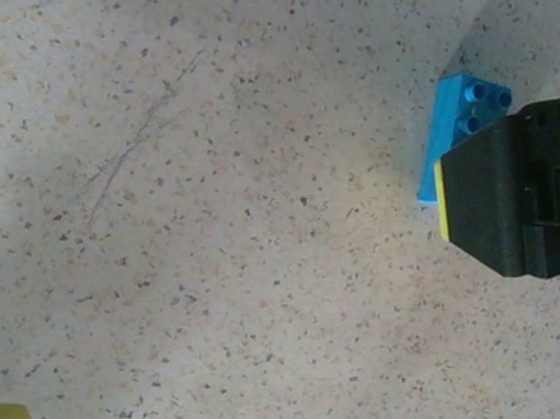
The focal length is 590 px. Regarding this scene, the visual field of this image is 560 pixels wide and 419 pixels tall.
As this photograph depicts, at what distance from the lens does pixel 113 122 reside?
24.1 centimetres

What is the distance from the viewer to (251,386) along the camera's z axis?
10.60 inches

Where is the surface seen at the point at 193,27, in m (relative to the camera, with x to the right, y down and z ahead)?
(-0.037, -0.077, 0.252)

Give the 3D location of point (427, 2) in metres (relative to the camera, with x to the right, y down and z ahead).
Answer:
(0.074, -0.103, 0.294)

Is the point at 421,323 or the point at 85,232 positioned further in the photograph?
the point at 421,323

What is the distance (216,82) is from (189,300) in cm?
9.6

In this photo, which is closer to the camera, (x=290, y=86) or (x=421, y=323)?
(x=290, y=86)

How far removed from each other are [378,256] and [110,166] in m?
0.134

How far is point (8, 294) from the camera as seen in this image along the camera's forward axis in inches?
9.04

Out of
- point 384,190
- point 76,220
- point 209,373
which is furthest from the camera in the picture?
point 384,190

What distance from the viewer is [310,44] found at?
0.272m

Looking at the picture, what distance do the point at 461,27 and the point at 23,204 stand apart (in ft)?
0.740

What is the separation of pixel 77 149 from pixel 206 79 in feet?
0.202

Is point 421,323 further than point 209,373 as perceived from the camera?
Yes

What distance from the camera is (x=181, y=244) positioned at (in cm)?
25.4

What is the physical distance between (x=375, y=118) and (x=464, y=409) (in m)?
0.166

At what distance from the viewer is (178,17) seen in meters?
0.249

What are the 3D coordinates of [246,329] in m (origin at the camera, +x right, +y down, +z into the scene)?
(-0.015, 0.055, 0.267)

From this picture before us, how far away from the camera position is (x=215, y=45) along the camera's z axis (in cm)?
25.5

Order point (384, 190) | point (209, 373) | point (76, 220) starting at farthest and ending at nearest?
point (384, 190) > point (209, 373) > point (76, 220)

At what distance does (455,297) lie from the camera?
31.0 cm

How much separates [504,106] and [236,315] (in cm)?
16.4

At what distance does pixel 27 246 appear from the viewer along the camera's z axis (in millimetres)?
231
